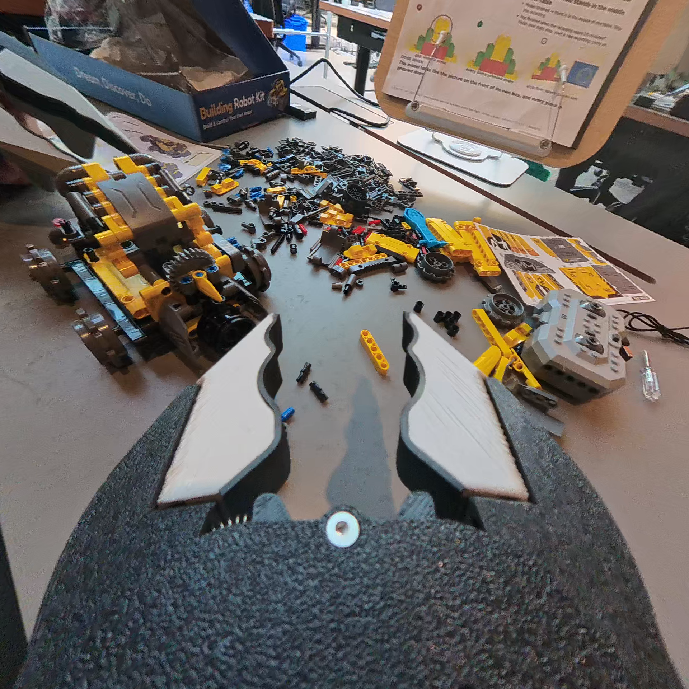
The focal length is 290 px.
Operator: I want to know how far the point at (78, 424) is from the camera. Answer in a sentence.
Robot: The camera sees the point at (78, 424) at a depth of 16.7 centimetres.
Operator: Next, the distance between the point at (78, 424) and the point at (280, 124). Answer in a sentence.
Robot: Going straight from the point at (78, 424) to the point at (280, 124) covers 55.8 centimetres.
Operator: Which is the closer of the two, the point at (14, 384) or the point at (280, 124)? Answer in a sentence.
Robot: Of the point at (14, 384) and the point at (280, 124), nearest the camera position is the point at (14, 384).
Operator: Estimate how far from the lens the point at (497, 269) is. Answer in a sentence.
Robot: Measured from the camera, the point at (497, 269) is 29.6 centimetres away.
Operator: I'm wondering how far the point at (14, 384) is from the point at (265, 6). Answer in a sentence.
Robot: The estimated distance from the point at (14, 384) to the point at (265, 6) is 395.9 centimetres.
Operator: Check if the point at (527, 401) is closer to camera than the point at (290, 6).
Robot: Yes
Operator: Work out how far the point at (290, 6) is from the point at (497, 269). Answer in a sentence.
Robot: A straight line from the point at (290, 6) to the point at (497, 269) would be 430.7 centimetres long.
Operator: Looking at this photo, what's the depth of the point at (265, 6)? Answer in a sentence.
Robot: The estimated depth of the point at (265, 6) from the camera is 261.1 centimetres.
